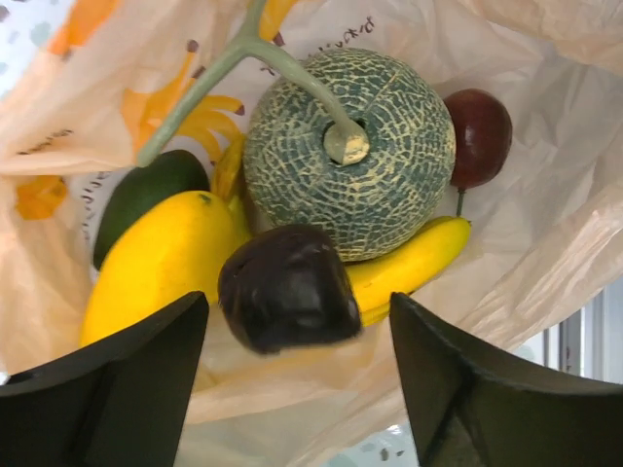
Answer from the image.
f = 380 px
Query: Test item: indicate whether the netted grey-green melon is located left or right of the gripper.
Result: right
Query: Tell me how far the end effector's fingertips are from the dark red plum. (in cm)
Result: 16.3 centimeters
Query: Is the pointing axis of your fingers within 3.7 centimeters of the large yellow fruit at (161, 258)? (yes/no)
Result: no
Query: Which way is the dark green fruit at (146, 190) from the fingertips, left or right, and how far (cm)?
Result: left: 9.4 centimeters
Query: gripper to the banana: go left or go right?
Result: right
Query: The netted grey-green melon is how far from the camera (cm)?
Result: 17.5 centimeters
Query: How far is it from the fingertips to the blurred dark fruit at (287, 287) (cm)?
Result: 3.2 centimeters
